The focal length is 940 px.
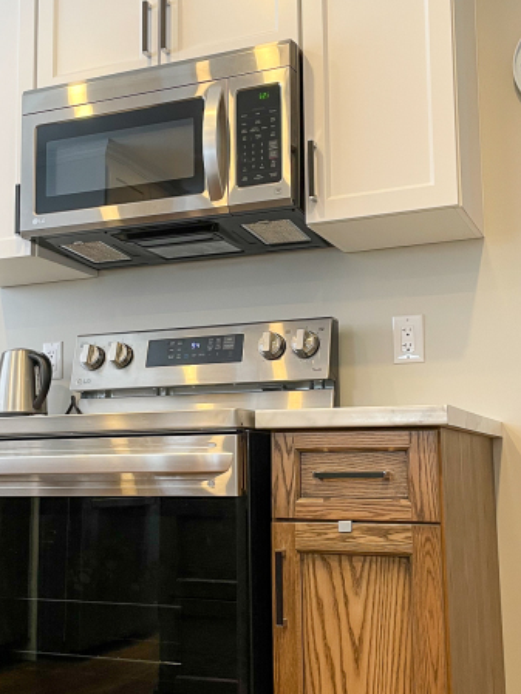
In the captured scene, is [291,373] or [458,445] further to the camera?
[291,373]

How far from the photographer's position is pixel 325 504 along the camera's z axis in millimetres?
1755

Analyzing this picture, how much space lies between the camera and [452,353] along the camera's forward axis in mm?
2315

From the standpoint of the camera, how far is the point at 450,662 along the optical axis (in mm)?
1666

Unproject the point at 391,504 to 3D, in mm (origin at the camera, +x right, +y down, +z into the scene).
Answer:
(237, 285, 1711)

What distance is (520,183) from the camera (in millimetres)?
2314

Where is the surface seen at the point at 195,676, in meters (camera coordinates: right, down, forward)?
(-0.12, 0.62, 1.75)

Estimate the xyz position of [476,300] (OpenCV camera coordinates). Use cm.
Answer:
(52, -11, 231)

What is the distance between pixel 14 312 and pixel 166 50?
0.96 m

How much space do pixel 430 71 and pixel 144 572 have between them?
1.25m

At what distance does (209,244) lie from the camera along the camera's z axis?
8.02ft

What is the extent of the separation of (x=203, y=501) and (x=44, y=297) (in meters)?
1.22

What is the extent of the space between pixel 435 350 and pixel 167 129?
0.85 meters

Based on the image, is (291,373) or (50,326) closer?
(291,373)

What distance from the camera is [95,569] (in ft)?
6.17

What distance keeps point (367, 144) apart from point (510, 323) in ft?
1.81

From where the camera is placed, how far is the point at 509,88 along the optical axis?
7.75 ft

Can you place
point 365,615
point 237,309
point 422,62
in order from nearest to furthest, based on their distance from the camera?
point 365,615, point 422,62, point 237,309

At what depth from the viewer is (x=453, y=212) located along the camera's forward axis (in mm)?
2124

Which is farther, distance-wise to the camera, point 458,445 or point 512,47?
point 512,47

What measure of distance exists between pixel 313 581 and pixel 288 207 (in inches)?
33.2

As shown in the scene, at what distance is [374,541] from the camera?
171 cm

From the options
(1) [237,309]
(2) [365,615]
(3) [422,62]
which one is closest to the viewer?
(2) [365,615]
